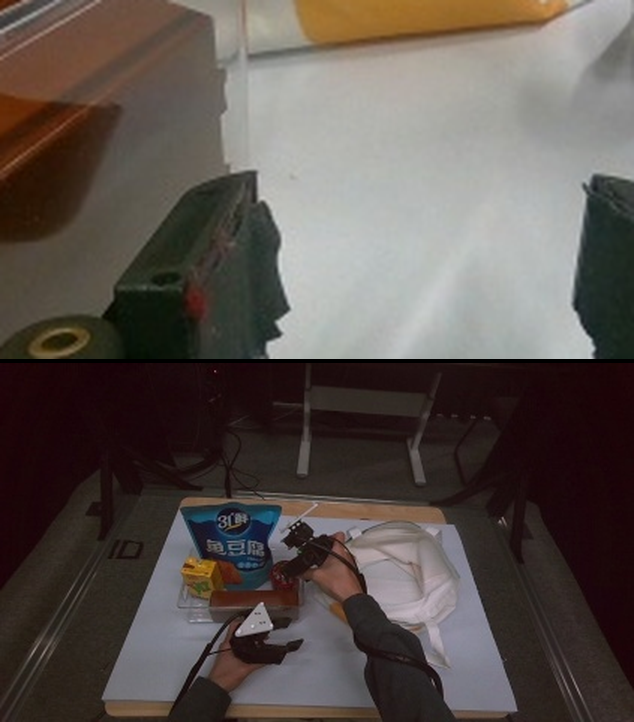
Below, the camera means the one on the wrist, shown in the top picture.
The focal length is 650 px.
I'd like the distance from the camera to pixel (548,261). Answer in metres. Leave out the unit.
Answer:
0.150
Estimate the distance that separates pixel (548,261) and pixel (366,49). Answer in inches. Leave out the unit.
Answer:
3.6
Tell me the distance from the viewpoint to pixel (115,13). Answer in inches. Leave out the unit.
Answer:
3.9
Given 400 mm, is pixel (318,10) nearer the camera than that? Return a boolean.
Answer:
true
